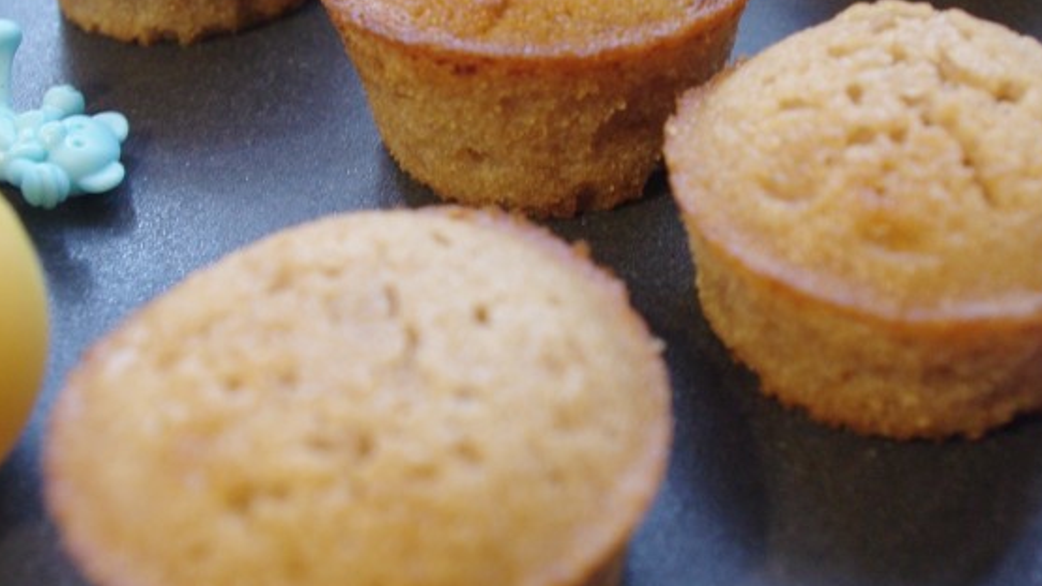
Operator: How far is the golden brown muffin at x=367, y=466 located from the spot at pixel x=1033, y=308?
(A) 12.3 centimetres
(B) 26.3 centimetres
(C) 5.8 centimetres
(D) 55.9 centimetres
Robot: C
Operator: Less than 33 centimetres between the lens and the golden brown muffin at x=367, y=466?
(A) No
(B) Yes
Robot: B
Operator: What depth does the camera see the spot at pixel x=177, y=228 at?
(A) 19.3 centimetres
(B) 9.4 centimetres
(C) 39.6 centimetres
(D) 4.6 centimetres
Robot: A
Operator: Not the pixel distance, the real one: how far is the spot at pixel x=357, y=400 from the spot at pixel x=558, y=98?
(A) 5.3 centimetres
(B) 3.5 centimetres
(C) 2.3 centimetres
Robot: A
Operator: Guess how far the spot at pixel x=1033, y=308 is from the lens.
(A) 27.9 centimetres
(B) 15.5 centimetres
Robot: B
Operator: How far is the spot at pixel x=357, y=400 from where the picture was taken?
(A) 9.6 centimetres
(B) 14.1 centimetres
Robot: B
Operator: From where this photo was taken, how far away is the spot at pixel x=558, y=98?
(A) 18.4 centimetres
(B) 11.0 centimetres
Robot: A
